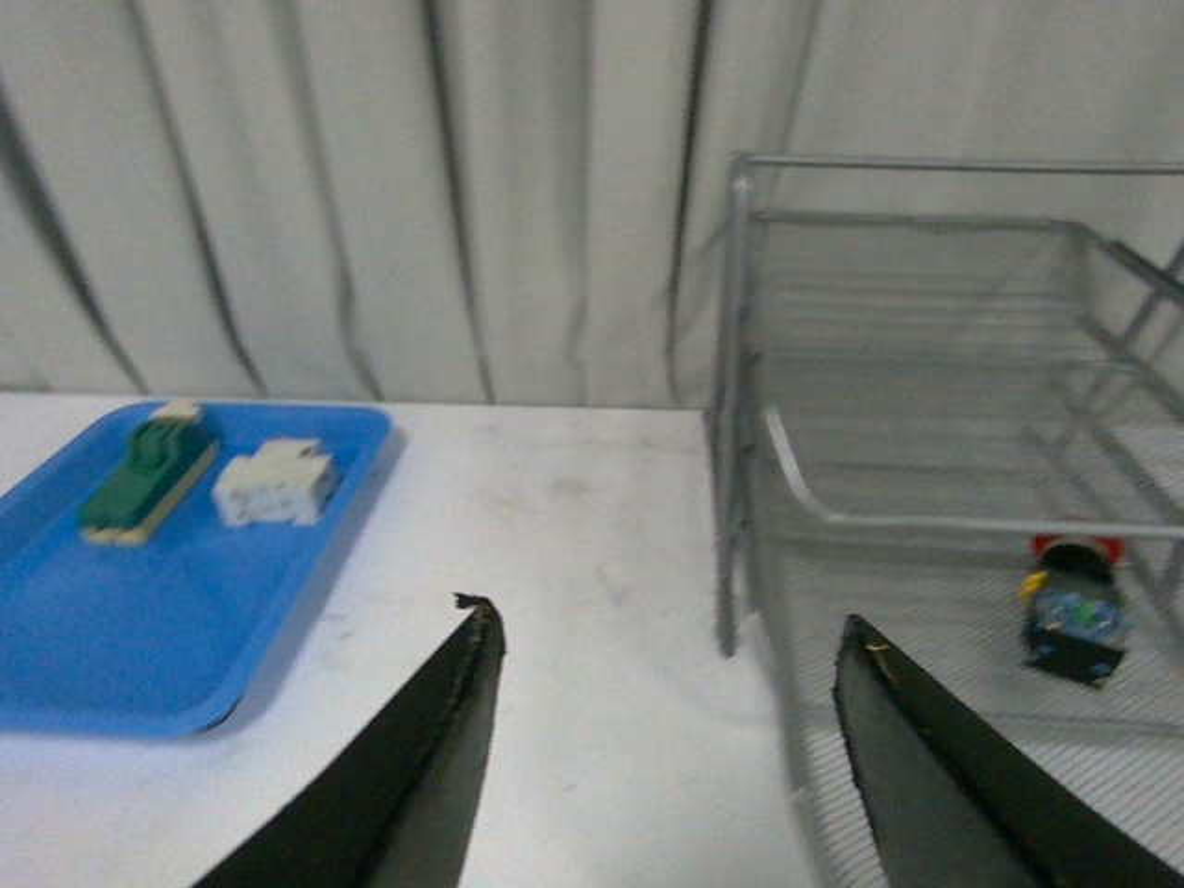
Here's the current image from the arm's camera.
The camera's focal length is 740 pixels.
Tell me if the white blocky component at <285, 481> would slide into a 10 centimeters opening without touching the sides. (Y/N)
Y
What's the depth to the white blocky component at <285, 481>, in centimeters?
The distance between the lens and the white blocky component at <285, 481> is 54.5 centimeters.
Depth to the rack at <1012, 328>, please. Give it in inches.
Looking through the camera, the rack at <1012, 328> is about 23.6 inches away.
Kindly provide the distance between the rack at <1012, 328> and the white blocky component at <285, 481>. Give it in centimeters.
The segment joining the rack at <1012, 328> and the white blocky component at <285, 481> has a length of 58.7 centimeters.
